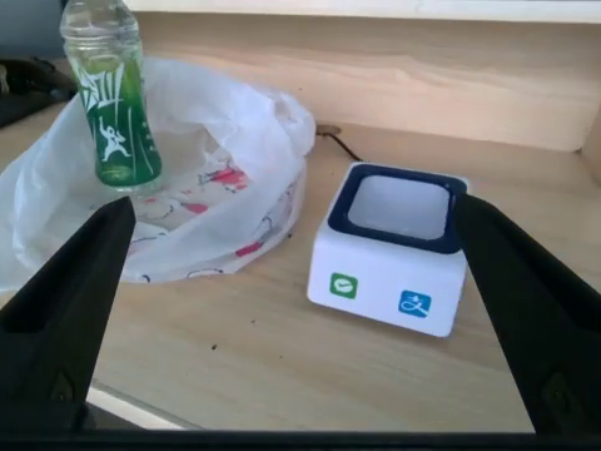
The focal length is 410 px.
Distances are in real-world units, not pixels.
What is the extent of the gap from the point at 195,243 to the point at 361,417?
0.567 feet

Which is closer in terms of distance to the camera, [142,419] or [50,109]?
[142,419]

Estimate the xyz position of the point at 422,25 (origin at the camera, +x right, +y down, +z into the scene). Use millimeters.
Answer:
(159, -263, 558)

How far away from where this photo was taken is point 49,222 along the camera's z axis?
0.355m

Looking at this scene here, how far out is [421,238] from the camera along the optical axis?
28.7 cm

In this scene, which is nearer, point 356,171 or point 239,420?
point 239,420

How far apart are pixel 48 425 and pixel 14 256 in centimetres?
32.2

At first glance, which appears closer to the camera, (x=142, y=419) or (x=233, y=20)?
(x=142, y=419)

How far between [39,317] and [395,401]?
0.743 feet

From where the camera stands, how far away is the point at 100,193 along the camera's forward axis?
0.434 meters

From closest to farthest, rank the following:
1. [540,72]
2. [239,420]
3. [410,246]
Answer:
[239,420]
[410,246]
[540,72]

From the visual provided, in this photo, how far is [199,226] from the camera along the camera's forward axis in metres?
0.332

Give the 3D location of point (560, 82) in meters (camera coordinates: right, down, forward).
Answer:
(0.323, -0.180, 0.545)

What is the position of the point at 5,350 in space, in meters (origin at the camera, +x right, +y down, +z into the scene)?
(-0.049, 0.021, 0.065)

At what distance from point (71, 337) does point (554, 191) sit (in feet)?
1.721

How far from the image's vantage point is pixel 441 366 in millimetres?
277

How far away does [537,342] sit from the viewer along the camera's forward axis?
8.9cm

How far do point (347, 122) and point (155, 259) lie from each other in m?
0.434

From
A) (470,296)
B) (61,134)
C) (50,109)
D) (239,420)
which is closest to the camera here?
(239,420)

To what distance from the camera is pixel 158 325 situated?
0.294 m

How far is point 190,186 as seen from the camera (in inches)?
18.44

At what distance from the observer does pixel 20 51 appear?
59.0 centimetres

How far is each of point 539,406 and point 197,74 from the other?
50.2 cm
